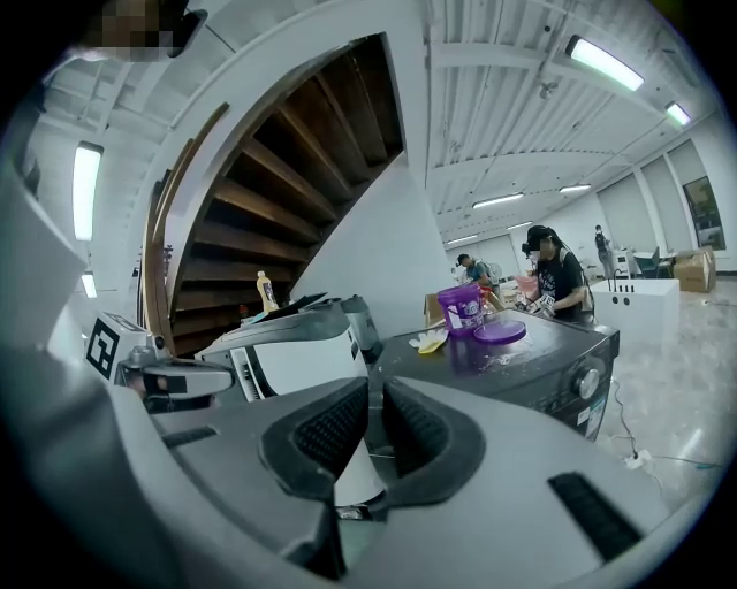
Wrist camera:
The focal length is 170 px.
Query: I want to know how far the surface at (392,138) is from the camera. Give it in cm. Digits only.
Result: 144.7
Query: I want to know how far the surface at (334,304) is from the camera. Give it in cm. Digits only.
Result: 72.6
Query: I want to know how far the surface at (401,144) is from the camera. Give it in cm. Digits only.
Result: 154.6
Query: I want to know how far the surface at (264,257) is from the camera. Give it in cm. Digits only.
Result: 138.1
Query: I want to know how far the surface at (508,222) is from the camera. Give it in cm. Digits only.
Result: 360.8
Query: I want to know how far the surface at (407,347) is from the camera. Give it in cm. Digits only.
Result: 61.4
